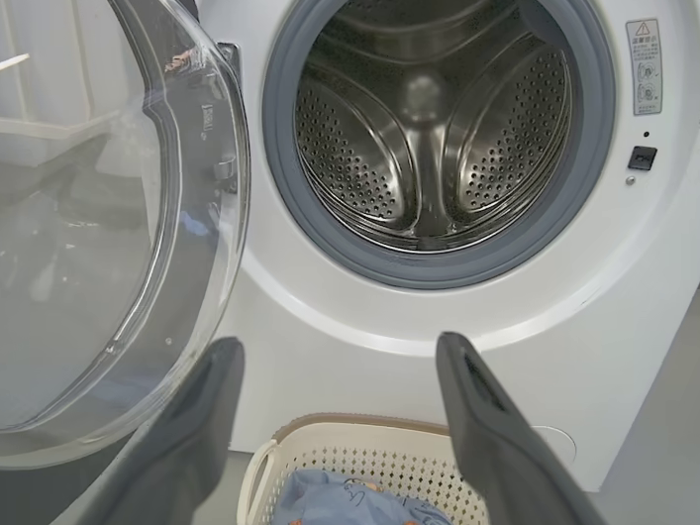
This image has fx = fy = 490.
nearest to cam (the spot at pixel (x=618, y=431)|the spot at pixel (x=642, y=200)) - The spot at pixel (x=642, y=200)
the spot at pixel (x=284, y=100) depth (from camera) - 45 cm
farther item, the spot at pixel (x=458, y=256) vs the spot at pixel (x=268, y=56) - The spot at pixel (x=458, y=256)
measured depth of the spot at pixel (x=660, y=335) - 51 cm
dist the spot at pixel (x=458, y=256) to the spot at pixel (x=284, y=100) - 24 cm
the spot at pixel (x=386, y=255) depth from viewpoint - 54 cm
